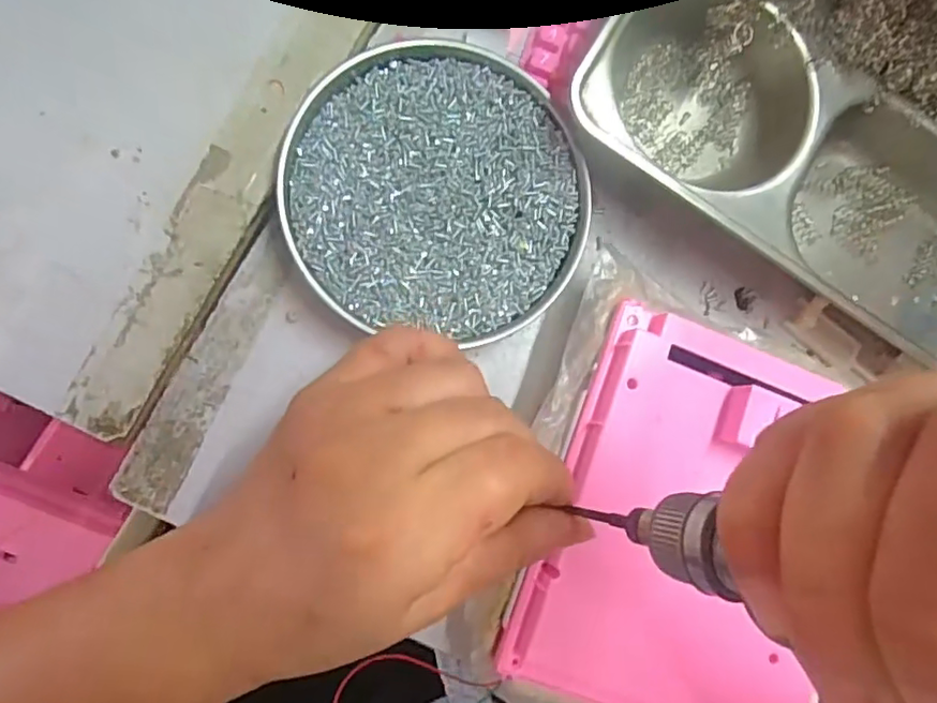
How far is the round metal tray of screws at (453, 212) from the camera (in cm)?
29.2
